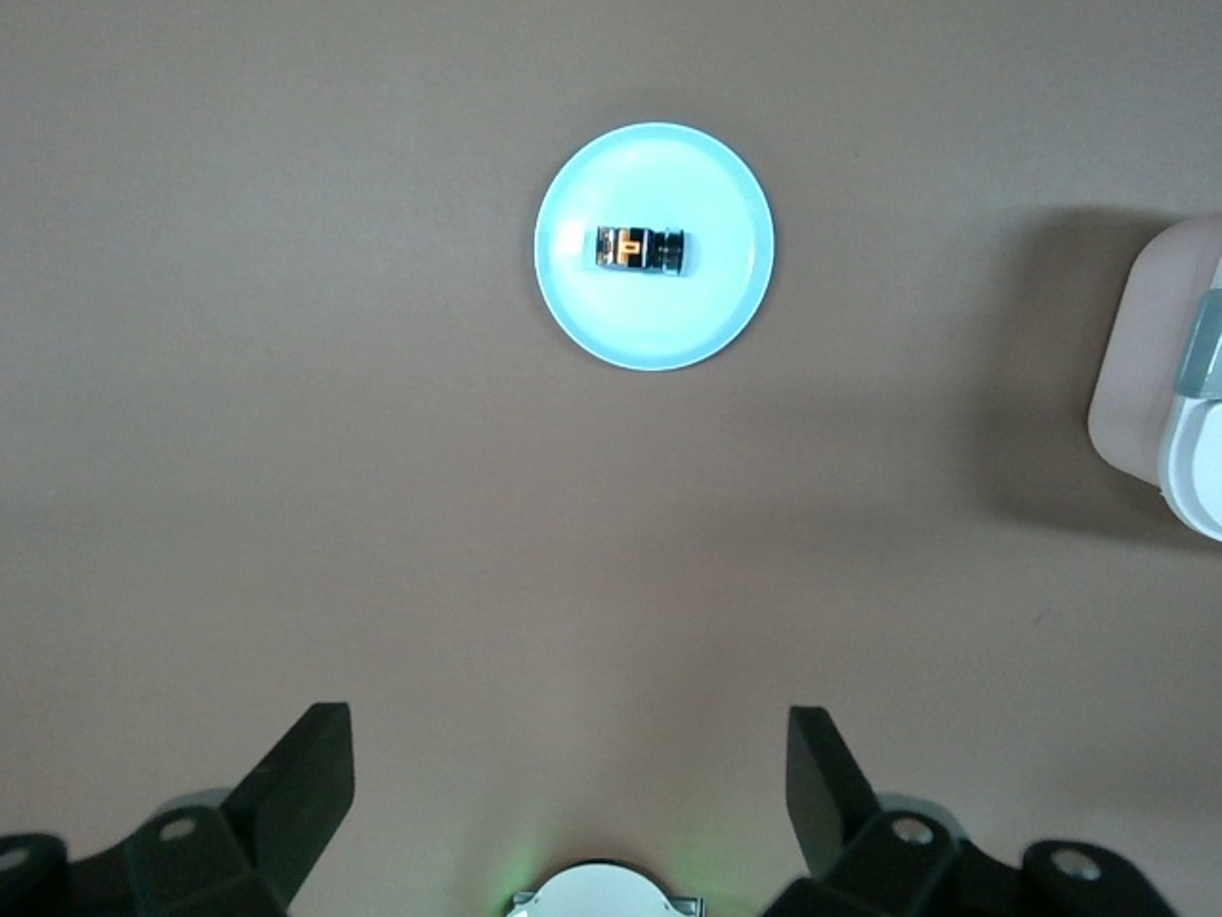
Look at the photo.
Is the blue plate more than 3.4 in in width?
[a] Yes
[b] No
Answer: a
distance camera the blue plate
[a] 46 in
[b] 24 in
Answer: b
